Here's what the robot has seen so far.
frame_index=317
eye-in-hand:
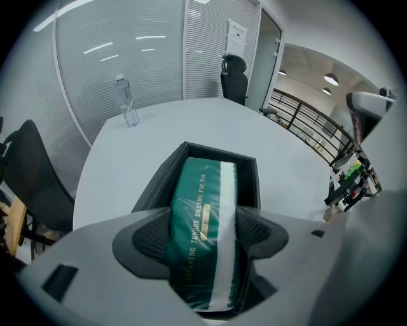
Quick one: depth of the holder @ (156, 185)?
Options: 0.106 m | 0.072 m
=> 0.106 m
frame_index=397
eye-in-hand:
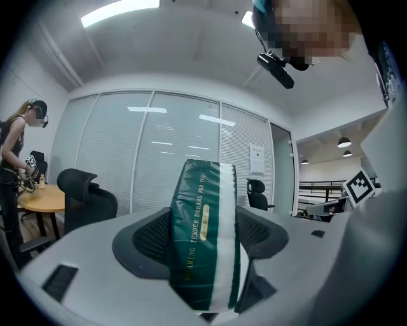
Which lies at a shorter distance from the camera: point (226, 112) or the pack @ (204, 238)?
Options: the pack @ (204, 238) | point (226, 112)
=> the pack @ (204, 238)
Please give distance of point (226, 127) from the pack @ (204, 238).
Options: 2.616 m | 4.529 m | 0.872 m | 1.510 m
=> 1.510 m
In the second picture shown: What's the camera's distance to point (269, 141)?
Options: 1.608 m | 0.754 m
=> 1.608 m
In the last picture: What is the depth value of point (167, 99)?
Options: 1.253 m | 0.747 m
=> 1.253 m
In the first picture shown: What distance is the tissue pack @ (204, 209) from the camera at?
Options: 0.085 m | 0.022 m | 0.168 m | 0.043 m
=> 0.085 m
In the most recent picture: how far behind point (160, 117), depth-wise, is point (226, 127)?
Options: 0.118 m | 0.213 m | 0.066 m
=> 0.213 m
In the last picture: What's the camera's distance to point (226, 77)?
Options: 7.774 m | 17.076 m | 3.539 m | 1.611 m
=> 1.611 m
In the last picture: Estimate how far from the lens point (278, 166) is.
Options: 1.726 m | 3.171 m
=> 1.726 m
